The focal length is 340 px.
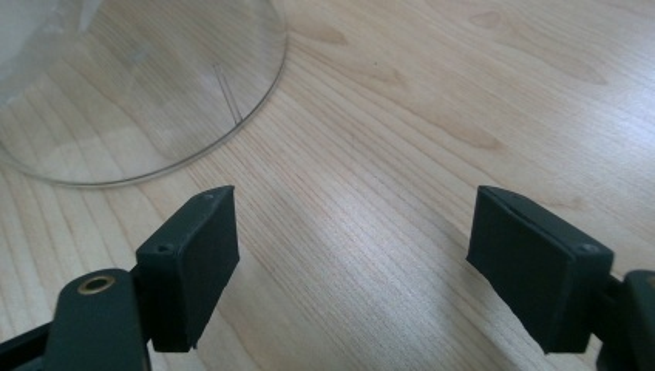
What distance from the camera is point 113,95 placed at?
0.15 metres

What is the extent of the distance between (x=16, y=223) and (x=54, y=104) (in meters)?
0.06

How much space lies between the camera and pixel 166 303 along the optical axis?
0.07 meters

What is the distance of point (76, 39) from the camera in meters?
0.17

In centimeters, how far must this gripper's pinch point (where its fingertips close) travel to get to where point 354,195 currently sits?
1.0

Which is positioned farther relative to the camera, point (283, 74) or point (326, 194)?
point (283, 74)

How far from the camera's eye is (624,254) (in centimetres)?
10.7

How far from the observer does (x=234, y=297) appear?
10.7cm

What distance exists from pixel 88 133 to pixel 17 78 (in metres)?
0.06

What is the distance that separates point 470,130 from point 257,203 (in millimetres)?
87

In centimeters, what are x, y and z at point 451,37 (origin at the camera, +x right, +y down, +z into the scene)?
(5.9, -6.9, 15.6)

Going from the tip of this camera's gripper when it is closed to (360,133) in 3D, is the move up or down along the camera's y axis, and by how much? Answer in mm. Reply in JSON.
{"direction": "up", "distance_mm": 27}

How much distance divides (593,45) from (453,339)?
0.14m

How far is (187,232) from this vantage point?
0.07m

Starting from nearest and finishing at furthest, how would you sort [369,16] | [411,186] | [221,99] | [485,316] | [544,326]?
1. [544,326]
2. [485,316]
3. [411,186]
4. [221,99]
5. [369,16]

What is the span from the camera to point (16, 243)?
120 mm

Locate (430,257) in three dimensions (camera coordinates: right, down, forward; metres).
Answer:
(0.034, 0.024, 0.110)

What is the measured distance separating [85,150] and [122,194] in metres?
0.03

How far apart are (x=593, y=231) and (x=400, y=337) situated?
0.244 ft

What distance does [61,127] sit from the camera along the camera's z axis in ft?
0.47

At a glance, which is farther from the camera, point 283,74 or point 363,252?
point 283,74

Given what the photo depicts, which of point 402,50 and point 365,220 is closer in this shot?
point 365,220

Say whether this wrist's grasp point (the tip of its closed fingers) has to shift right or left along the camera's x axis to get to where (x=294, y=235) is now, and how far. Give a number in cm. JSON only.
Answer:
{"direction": "left", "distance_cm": 2.0}

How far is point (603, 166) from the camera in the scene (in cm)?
12.2

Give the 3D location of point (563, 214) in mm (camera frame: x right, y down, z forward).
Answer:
(81, 10, 114)

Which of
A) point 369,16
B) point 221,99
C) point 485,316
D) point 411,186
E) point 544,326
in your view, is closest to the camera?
point 544,326

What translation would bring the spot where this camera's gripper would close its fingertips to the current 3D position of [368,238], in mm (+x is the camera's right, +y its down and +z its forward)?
(5, 12, 1)
